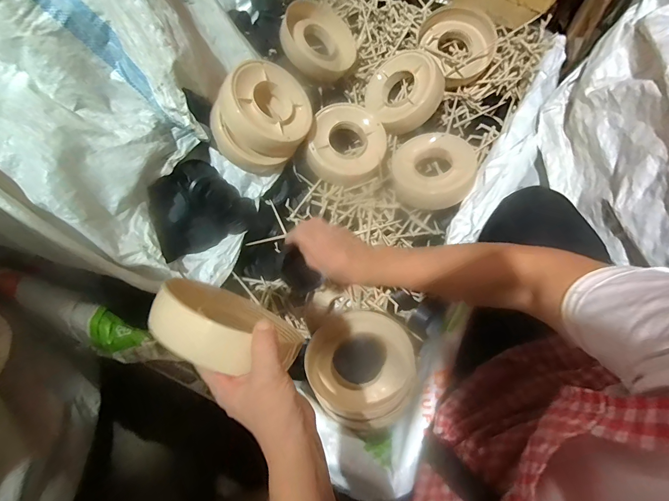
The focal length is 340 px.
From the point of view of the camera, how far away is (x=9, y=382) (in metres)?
0.47

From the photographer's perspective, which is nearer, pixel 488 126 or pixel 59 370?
pixel 59 370

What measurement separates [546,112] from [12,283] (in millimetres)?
930

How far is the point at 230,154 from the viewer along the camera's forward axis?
23.90 inches

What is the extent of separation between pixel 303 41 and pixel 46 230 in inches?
21.37

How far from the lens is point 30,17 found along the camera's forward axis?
0.45 metres

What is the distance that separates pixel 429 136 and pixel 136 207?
1.706ft

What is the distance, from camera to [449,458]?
40.3 centimetres

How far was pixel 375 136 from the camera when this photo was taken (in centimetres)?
65.6

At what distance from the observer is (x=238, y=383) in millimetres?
292

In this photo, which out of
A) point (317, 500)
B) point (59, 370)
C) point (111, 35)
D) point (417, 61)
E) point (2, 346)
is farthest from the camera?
point (417, 61)

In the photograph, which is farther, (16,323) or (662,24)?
(16,323)

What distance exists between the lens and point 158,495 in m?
0.73

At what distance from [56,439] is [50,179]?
0.37m

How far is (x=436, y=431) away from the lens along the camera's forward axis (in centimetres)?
44.1

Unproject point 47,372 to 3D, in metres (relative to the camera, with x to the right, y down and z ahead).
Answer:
(-0.447, 0.190, 0.537)

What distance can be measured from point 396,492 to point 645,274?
396 mm

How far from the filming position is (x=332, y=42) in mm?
729

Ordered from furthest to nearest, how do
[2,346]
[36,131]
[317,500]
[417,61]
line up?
[417,61] > [36,131] > [2,346] > [317,500]

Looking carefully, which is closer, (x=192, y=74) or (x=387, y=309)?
(x=192, y=74)

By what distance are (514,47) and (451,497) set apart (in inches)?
31.77

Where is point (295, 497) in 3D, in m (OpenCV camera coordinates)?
(-0.030, 0.189, 0.263)

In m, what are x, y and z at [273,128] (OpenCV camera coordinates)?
(-0.102, -0.205, 0.576)
